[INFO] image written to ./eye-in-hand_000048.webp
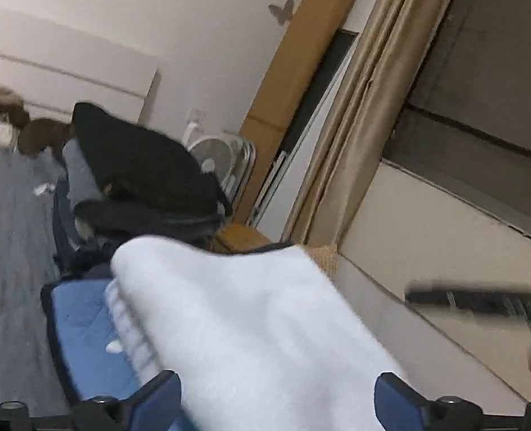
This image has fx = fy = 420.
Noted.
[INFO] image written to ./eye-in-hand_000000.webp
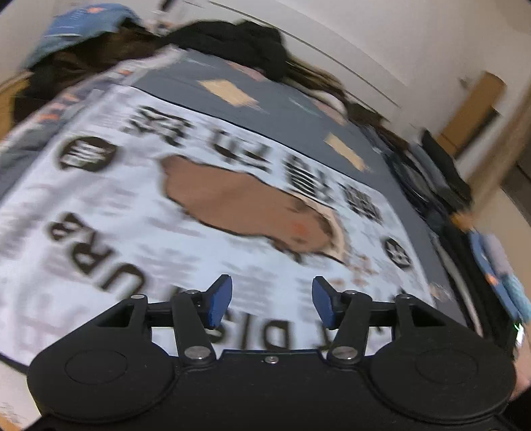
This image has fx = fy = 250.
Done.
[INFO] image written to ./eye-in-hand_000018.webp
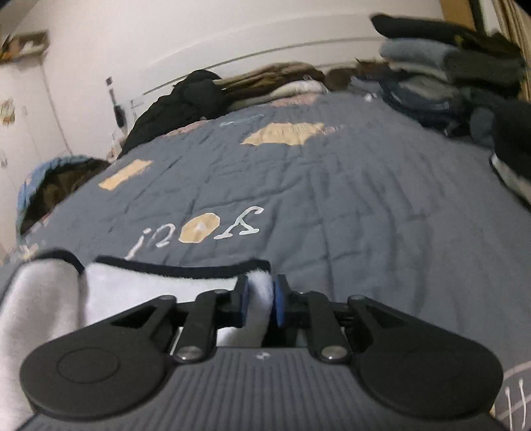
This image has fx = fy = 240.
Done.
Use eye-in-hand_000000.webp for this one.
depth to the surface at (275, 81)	1.27m
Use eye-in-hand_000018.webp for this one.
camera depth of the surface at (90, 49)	1.28m
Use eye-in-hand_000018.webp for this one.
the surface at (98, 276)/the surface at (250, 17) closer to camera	the surface at (98, 276)
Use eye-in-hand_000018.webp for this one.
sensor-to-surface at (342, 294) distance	0.18m
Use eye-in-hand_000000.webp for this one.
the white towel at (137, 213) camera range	0.30m
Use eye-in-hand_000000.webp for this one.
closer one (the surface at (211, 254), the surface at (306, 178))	the surface at (211, 254)
